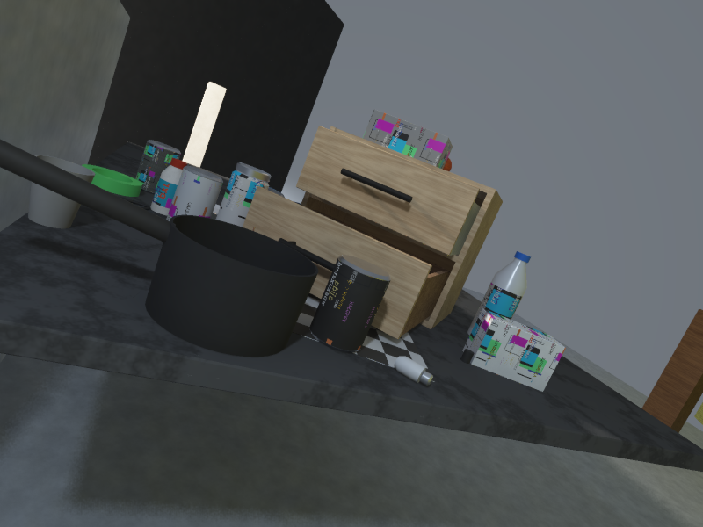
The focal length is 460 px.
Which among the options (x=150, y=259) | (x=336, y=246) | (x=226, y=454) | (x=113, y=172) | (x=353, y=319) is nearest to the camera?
(x=353, y=319)

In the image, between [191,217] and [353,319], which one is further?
[353,319]

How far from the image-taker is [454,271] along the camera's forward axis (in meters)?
0.853

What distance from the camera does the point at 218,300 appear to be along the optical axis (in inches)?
17.45

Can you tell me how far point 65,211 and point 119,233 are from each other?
0.094 m

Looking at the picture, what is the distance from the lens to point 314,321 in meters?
0.600

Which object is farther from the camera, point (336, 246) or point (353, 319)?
point (336, 246)

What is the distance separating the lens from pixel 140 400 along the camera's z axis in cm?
144.1

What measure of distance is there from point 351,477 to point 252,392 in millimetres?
1177

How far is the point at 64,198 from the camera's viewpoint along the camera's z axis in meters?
0.593

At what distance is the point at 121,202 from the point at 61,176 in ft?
0.176

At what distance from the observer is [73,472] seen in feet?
3.580

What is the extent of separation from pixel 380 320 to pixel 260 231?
0.249m

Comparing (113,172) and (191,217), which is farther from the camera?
(113,172)

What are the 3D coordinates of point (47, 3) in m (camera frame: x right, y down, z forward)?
(-0.524, -0.449, 0.795)

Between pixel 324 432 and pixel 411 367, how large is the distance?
120.8cm

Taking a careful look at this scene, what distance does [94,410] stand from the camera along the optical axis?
1317mm

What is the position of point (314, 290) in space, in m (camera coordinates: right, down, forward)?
(-0.059, 0.043, 0.733)

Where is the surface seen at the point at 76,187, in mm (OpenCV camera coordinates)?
(-252, -70, 423)

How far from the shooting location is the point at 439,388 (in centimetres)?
60.3

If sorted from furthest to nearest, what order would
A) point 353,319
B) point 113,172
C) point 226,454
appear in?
1. point 226,454
2. point 113,172
3. point 353,319

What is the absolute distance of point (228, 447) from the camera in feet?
4.574

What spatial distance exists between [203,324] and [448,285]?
522 mm
